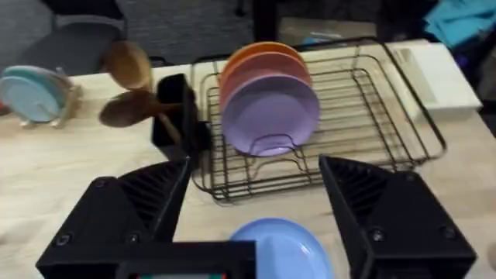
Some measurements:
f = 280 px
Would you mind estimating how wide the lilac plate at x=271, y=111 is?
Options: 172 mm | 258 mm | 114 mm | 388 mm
172 mm

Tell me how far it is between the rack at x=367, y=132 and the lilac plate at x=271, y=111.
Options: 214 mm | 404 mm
214 mm

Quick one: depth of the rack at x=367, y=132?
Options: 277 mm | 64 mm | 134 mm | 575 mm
575 mm

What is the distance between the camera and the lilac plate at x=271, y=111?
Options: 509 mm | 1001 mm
509 mm

